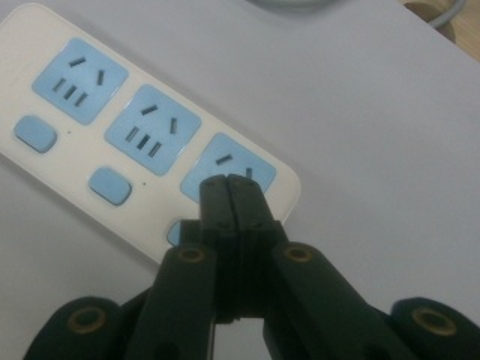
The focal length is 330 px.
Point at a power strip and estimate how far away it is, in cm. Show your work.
Location: (81, 117)
Opposite edges: (79, 205), (160, 83)
Span in the image = √((160 − 79)² + (205 − 83)²) = 146 px
Physical span ≈ 6.9 cm
Depth = focal length × physical span / span in the image = 330 × 6.9 / 146 = 15.6 cm
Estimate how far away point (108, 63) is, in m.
0.157
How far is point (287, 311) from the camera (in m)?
0.064
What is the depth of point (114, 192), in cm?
14.4
